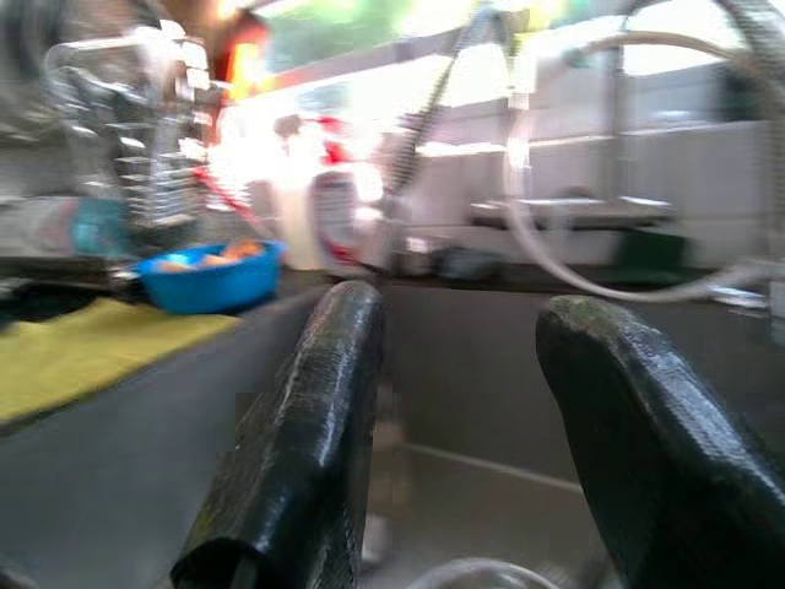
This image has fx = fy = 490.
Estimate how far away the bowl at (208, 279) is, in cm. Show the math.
Real size ≈ 14.7 cm
Edge pixels: (146, 290), (280, 267)
Size in pixels = √((280 − 146)² + (290 − 267)²) = 136 px
Depth = focal length × real size ÷ size in pixels = 490 × 14.7 ÷ 136 = 53.0 cm
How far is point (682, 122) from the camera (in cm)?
44.4
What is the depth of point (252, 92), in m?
0.655
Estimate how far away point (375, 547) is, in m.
0.474
